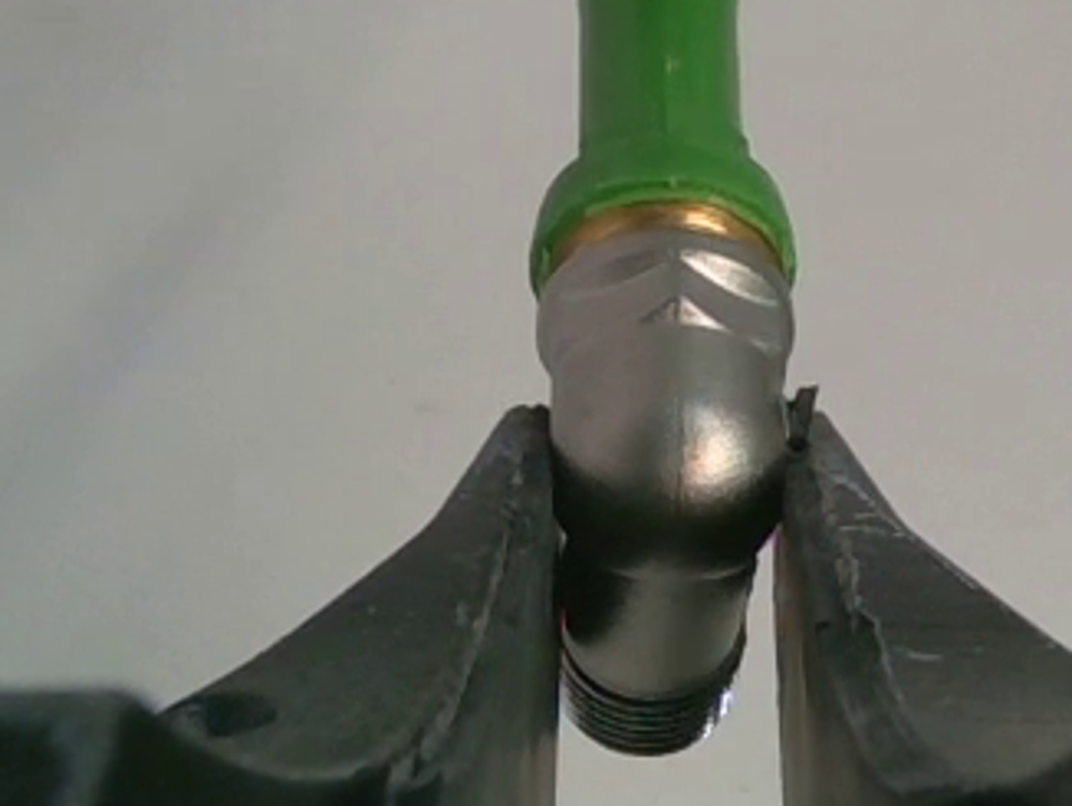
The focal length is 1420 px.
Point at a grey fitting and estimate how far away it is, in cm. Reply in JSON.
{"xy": [669, 301], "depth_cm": 13.1}
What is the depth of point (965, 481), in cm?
38.1
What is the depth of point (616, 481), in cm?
12.4
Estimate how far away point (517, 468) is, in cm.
12.3
